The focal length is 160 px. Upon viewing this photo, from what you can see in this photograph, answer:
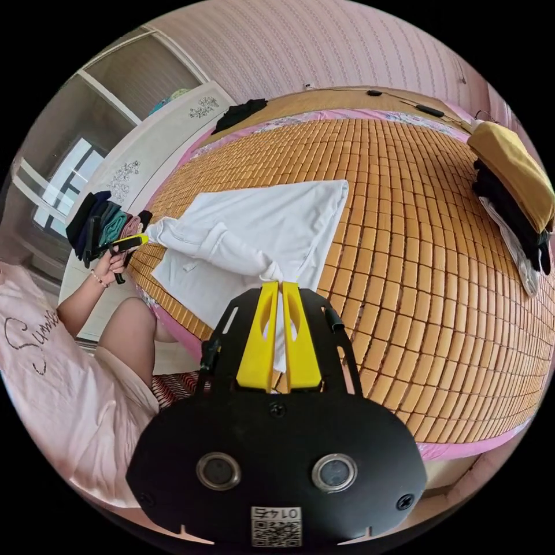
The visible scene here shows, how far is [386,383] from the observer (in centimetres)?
15.1

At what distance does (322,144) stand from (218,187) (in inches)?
14.00

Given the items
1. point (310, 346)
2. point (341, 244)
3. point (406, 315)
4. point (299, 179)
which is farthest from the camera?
point (299, 179)

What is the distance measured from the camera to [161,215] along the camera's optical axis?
613mm

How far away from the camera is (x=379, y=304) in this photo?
188mm

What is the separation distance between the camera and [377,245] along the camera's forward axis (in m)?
0.21

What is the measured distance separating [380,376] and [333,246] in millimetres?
195

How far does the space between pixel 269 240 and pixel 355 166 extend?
261 mm

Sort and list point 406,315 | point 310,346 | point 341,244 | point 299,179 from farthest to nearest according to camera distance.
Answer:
1. point 299,179
2. point 341,244
3. point 406,315
4. point 310,346

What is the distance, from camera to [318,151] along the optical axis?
0.34 m

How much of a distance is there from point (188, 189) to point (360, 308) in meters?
0.77

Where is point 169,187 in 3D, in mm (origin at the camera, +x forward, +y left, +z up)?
(763, 675, 593)

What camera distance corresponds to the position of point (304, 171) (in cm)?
33.8

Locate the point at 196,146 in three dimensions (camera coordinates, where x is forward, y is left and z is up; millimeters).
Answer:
(947, 681, 1124)

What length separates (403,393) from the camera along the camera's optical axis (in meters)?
0.14

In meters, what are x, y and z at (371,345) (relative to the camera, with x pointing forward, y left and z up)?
(0.175, -0.116, -0.078)

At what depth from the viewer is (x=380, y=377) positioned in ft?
0.52

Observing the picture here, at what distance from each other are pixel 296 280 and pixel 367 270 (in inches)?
4.04

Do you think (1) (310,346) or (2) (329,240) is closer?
(1) (310,346)

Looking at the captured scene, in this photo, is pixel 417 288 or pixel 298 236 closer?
pixel 417 288

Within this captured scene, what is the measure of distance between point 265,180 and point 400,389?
51.2cm

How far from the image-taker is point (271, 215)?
29.8 cm
